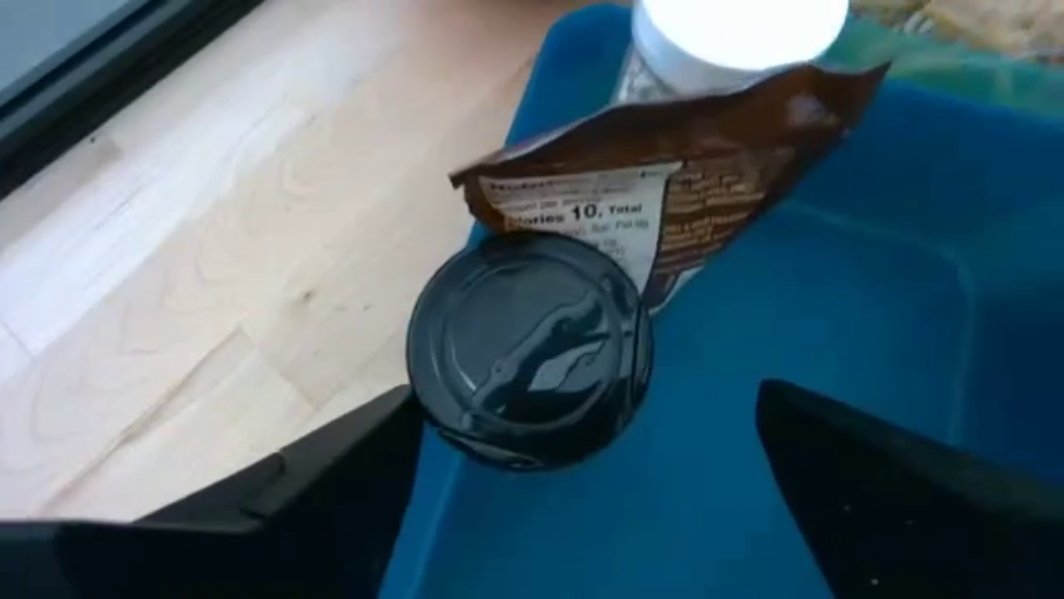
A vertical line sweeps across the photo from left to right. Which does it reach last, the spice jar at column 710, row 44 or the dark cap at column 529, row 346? The spice jar
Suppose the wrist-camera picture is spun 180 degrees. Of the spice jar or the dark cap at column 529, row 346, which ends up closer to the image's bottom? The spice jar
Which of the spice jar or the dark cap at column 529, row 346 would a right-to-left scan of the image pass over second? The dark cap
